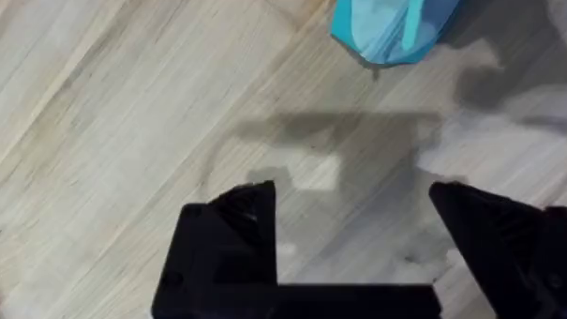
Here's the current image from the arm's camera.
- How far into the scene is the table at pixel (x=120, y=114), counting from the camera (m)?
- 0.313 m.
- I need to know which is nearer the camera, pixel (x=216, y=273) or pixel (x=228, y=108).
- Pixel (x=216, y=273).
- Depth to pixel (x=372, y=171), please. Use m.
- 0.288 m.
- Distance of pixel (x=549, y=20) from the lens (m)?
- 0.266 m.
